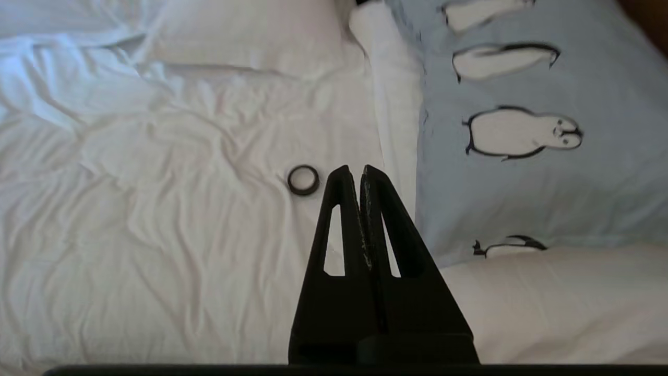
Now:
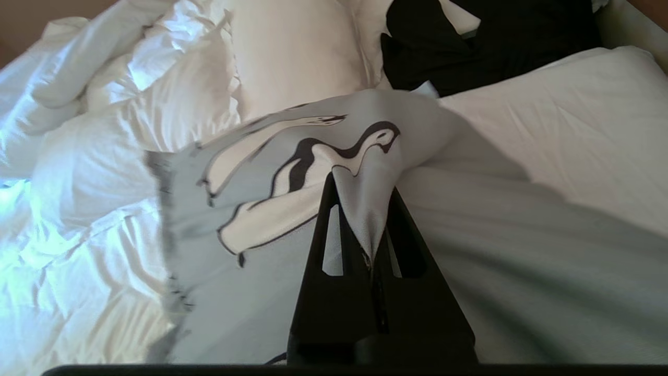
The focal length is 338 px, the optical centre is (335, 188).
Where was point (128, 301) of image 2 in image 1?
[30, 125]
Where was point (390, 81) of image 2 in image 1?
out of view
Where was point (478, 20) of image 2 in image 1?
out of view
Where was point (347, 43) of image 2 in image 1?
out of view
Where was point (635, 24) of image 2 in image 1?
out of view
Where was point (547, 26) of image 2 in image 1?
out of view
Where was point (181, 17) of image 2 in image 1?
out of view
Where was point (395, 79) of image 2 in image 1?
out of view
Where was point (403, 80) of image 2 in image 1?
out of view
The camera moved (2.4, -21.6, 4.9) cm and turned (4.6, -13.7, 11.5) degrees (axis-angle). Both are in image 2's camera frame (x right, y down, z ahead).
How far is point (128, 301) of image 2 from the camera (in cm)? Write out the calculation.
In image 1: (30, 125)
Lens distortion: small
With the camera's turn undone = (30, 125) rotated by (-4.6, 13.7, -11.5) degrees = (151, 205)
Disparity in y = 205 - 301 = -96 px
Pixels from centre = 205 - 188 = 17 px
Depth = (focal length · move down - pixels from centre · move ahead) / disparity = (338 · (-21.6) - 17 · 4.9) / (-96) = (-7300.8 - 83.3) / (-96) = -7384.1 / (-96) = 76.9 cm
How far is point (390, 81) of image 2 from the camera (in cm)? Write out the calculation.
In image 1: out of view, so can't triangulate
Depth by eye ≈ 87.5 cm
